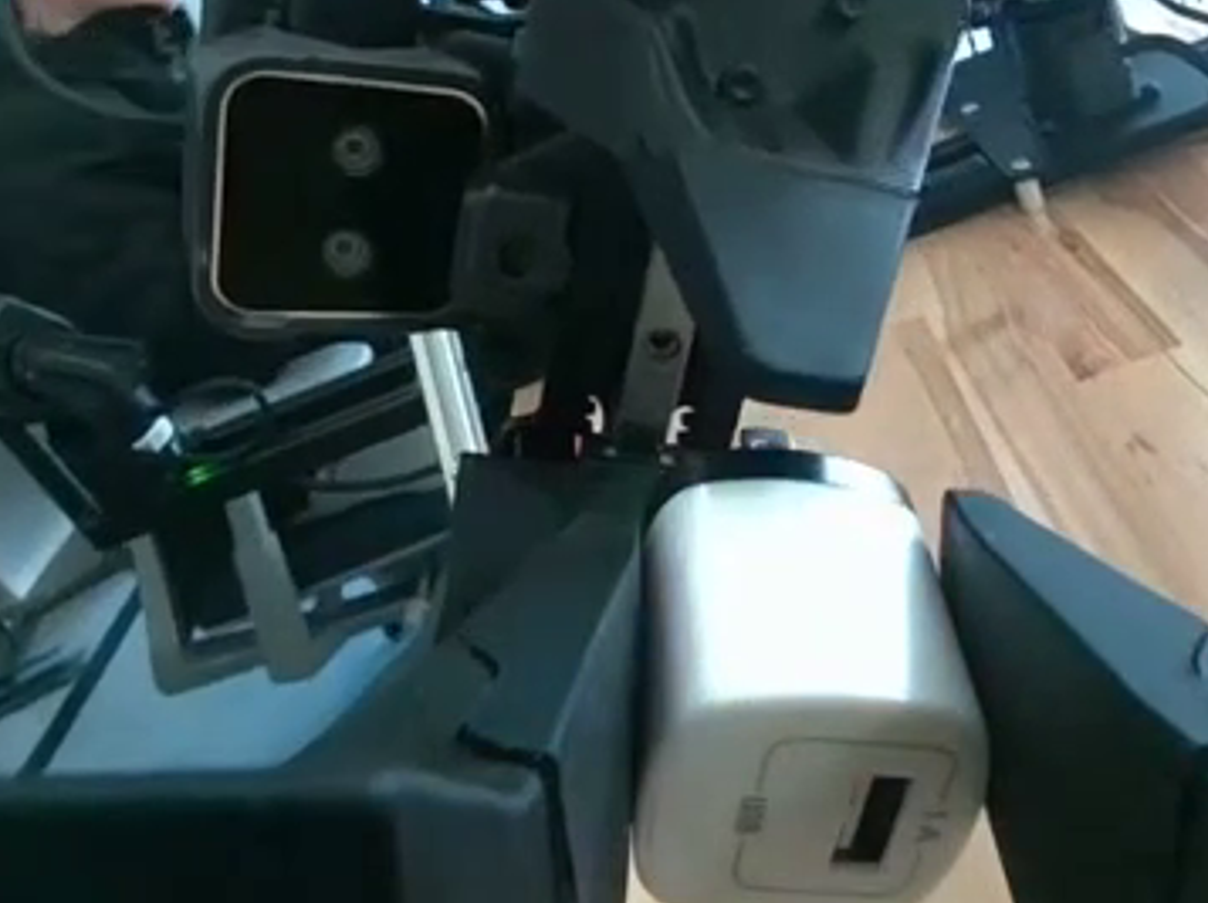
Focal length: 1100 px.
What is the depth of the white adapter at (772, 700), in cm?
8.7
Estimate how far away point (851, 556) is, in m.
0.098
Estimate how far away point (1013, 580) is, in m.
0.085
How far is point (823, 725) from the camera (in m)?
0.085
